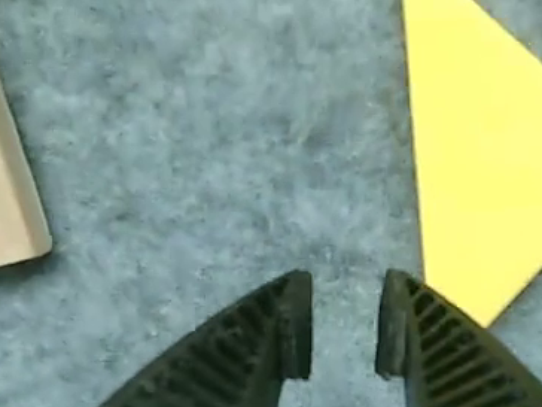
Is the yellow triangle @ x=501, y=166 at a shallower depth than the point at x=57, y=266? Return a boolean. true
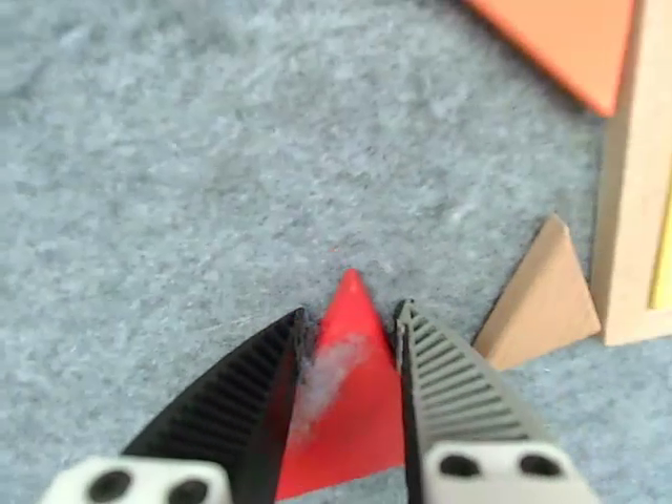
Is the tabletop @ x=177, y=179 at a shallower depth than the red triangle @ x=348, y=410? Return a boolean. true
